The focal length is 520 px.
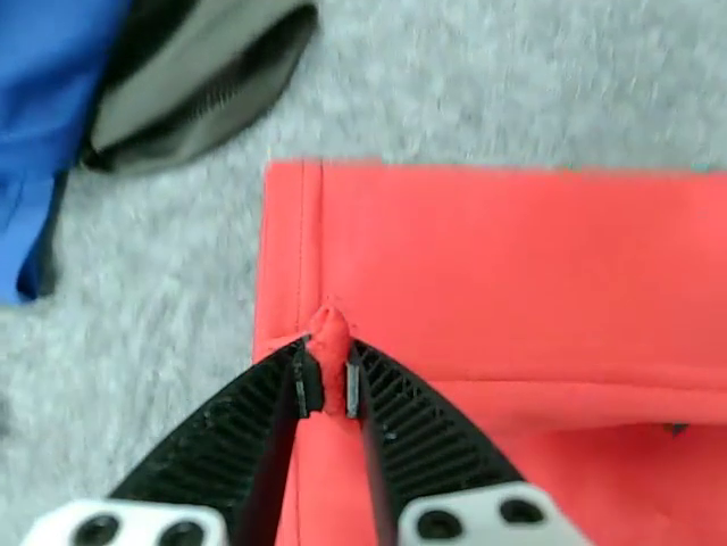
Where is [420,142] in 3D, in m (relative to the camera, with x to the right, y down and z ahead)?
(0.028, -0.048, 0.200)

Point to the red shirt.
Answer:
(510, 283)

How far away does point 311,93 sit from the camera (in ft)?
0.657

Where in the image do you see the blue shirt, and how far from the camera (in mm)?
[47, 102], 172 mm

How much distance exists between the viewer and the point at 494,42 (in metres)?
0.200

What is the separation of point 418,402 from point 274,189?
0.115 m

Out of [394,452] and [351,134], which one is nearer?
[394,452]

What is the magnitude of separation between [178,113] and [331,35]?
0.065 meters

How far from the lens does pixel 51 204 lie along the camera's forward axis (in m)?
0.198

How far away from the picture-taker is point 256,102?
197mm

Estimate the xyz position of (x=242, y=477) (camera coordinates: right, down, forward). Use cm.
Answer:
(-1.7, 3.4, 8.4)

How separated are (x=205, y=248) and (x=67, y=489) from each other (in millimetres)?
106

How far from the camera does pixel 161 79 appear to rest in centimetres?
17.9

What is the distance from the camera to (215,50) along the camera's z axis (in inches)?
7.09

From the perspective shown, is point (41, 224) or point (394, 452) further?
point (41, 224)

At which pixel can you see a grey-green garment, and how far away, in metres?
(194, 90), 0.182 metres

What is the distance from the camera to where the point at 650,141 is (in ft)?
0.659

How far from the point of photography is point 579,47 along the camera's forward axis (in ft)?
0.657

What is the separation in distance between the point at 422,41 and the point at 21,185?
0.521 feet
